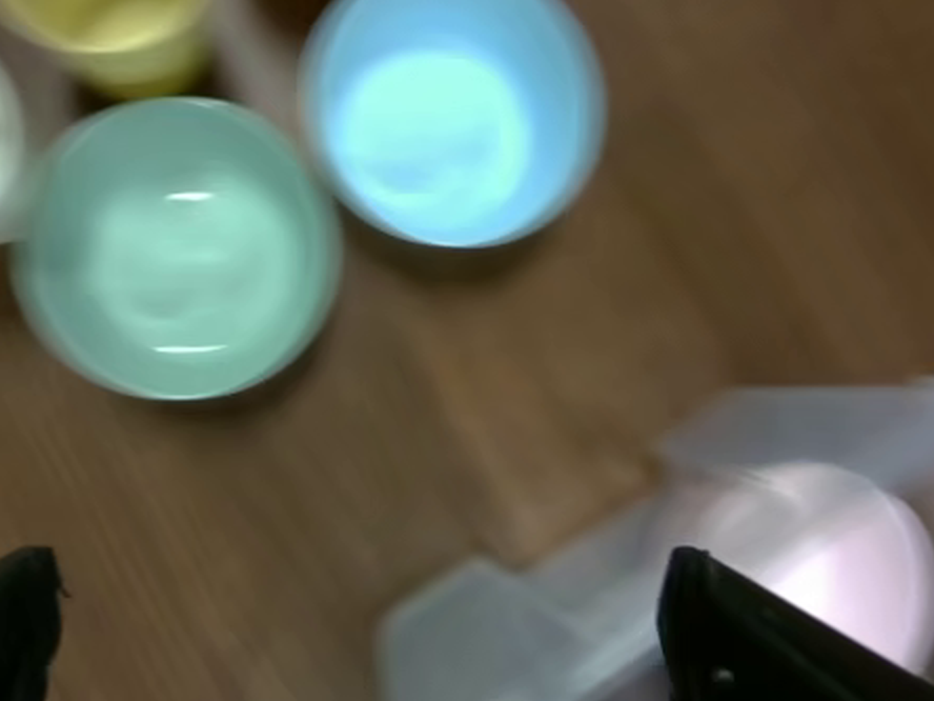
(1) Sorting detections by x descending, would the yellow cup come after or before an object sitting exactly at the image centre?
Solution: after
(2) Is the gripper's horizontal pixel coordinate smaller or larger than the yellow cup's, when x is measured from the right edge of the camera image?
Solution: smaller
